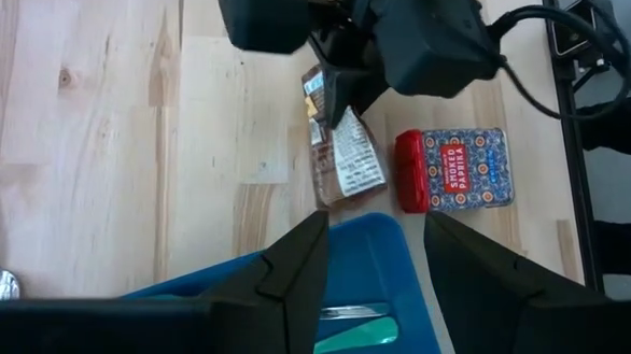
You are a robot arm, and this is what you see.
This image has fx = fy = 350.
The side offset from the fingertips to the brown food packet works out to 1.0 centimetres left.
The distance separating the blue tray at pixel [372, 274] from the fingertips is 19.0 centimetres.
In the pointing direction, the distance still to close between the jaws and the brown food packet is 14.8 centimetres.
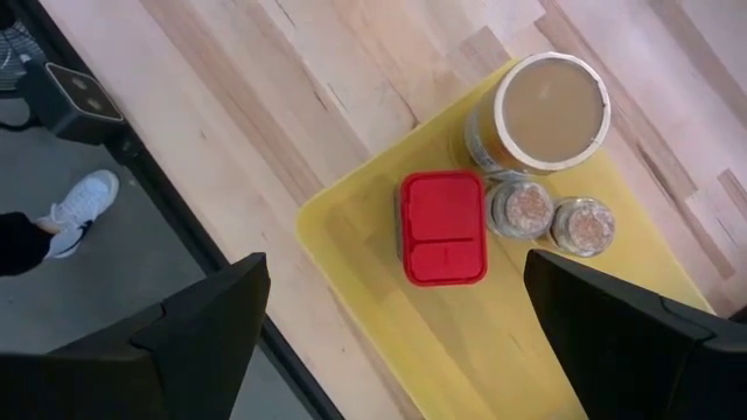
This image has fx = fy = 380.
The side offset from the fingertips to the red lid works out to 2.9 centimetres right.
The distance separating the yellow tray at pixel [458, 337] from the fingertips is 21.5 centimetres.
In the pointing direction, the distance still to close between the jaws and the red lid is 10.6 centimetres.
